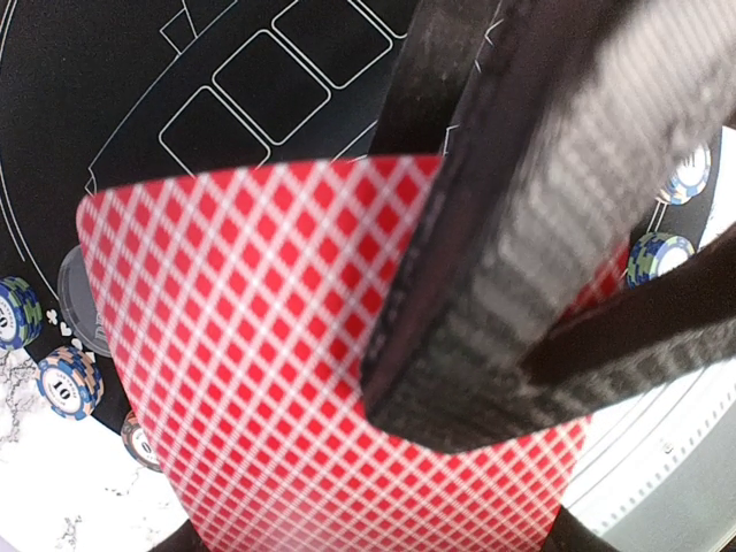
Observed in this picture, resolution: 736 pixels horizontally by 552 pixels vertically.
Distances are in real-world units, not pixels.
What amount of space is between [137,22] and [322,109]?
0.341 ft

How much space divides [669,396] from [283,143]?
0.302 m

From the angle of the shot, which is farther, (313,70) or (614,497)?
(614,497)

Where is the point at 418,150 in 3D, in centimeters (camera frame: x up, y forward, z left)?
(2.4, 6.7, -0.8)

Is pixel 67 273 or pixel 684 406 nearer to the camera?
pixel 67 273

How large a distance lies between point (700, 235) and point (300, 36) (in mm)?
254

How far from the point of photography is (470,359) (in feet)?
0.099

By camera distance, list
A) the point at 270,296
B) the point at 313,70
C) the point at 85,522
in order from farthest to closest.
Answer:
the point at 85,522 > the point at 313,70 > the point at 270,296

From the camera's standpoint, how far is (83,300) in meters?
0.156

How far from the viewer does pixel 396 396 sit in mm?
35

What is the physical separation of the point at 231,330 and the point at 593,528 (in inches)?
14.48

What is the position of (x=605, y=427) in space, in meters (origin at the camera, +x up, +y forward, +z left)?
(-0.098, 0.221, -0.157)

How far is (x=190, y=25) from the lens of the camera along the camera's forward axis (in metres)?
0.134

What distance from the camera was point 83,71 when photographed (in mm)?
132

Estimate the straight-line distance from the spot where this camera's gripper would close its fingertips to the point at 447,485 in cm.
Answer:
5.0

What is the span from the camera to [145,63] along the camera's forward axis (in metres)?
0.136

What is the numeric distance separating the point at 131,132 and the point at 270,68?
0.071 metres

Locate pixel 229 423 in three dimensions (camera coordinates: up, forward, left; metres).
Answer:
(-0.019, 0.047, 0.019)

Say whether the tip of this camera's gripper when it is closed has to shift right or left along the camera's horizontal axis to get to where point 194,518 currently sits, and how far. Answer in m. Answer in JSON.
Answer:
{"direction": "left", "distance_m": 0.032}

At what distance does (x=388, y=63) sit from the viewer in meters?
0.148

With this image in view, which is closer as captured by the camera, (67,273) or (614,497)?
(67,273)

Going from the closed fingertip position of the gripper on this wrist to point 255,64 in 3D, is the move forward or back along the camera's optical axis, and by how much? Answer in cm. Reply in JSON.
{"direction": "forward", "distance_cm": 5.0}

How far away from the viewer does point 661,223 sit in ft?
0.588

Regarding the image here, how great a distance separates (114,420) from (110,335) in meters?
0.199

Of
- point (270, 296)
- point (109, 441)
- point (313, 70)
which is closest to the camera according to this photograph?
point (270, 296)

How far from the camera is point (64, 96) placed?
0.134m

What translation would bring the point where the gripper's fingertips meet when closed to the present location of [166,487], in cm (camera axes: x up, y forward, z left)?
(-7.9, 11.1, 13.7)
